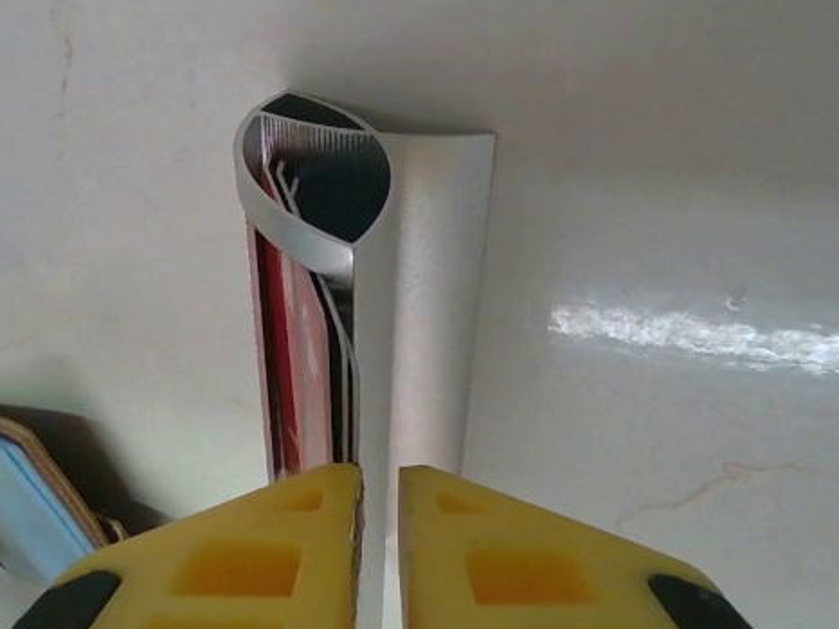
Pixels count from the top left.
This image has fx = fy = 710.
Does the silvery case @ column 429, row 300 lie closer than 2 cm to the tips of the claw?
no

